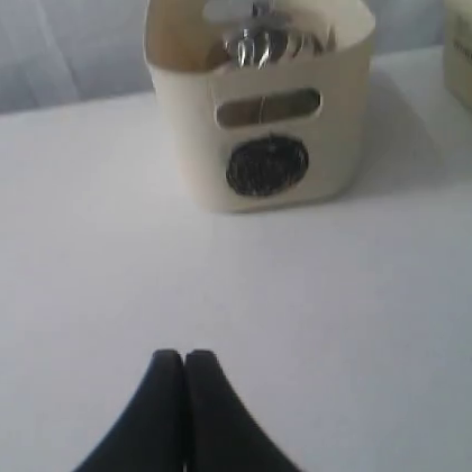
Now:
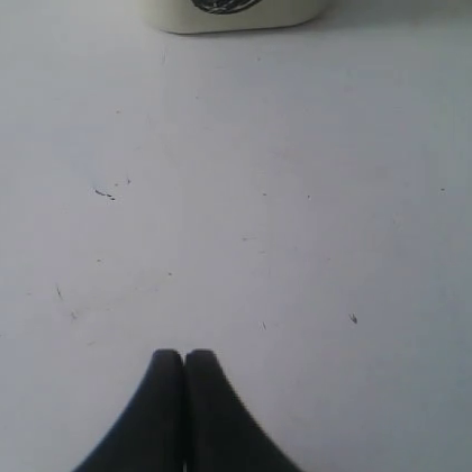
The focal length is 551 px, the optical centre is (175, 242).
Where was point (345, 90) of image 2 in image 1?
[375, 259]
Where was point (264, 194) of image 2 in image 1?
[310, 369]
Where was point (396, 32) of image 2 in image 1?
[417, 197]
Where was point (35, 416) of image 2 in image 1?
out of view
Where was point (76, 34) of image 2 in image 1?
[139, 217]
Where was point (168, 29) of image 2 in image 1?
[215, 210]
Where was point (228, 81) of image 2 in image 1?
[271, 256]
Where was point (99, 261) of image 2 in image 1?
hidden
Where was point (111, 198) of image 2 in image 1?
hidden
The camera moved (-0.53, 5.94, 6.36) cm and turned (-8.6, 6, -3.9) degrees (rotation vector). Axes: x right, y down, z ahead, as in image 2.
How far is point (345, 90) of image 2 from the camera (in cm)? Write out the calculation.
In image 1: (375, 259)
Lens distortion: small
Without the rotation = (375, 259) rotated by (8.6, -6, 3.9) degrees = (314, 188)
Shift in y = 188 - 90 = 98 px
Pixels from centre = 188 - 242 = -54 px
Depth = (focal length * move down - pixels from centre * move ahead) / shift = (551 * 5.94 - (-54) * 6.36) / 98 = (3272.94 - (-343.44)) / 98 = 3616.38 / 98 = 36.9 cm
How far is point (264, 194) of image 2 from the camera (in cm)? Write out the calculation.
In image 1: (310, 369)
Lens distortion: small
Without the rotation = (310, 369) rotated by (8.6, -6, 3.9) degrees = (242, 289)
Shift in y = 289 - 194 = 95 px
Pixels from centre = 289 - 242 = 47 px
Depth = (focal length * move down - pixels from centre * move ahead) / shift = (551 * 5.94 - 47 * 6.36) / 95 = (3272.94 - 298.92) / 95 = 2974.02 / 95 = 31.3 cm
